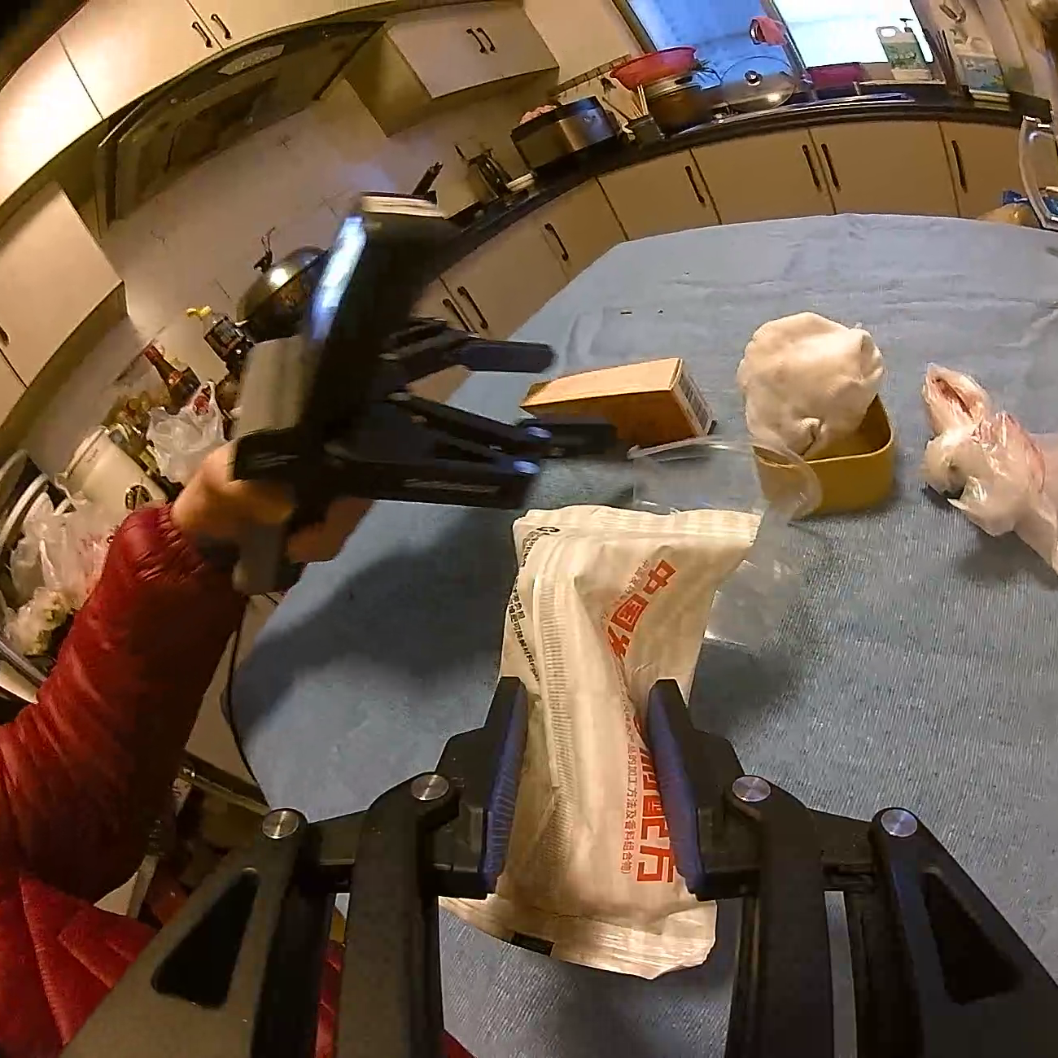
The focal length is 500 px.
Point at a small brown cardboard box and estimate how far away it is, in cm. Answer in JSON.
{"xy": [653, 402], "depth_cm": 22.6}
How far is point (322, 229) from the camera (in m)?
1.14
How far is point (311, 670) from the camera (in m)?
0.27
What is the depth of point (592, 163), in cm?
121.9
